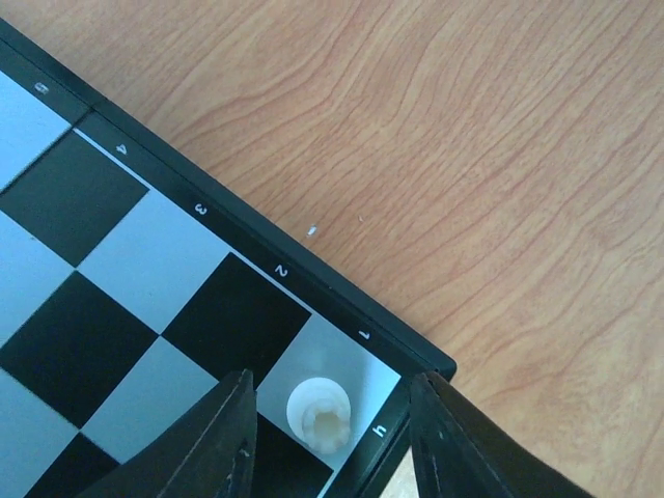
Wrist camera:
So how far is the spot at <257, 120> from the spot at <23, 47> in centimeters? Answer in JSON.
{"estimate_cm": 8}
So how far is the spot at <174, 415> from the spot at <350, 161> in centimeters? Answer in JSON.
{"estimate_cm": 10}
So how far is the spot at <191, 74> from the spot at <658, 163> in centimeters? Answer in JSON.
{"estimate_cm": 19}
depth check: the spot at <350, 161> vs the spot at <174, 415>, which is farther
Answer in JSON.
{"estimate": "spot at <350, 161>"}
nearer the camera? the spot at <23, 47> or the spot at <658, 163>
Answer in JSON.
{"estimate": "spot at <23, 47>"}
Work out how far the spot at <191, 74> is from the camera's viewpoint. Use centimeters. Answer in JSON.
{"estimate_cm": 15}
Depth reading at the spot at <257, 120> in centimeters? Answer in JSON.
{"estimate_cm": 15}
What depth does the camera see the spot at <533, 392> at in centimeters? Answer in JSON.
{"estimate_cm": 14}
